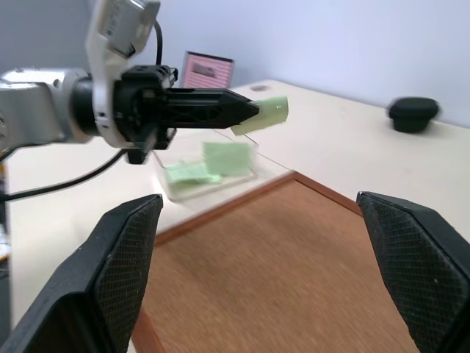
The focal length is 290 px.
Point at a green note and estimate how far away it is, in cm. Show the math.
Pixel: (225, 158)
Edges: (204, 158), (250, 158)
Size in the image = 250 − 204 = 46 px
Real size ≈ 7.1 cm
Depth = focal length × real size / size in the image = 290 × 7.1 / 46 = 44.8 cm
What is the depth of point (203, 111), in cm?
20.9
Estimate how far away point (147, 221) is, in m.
0.087
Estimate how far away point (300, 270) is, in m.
0.273
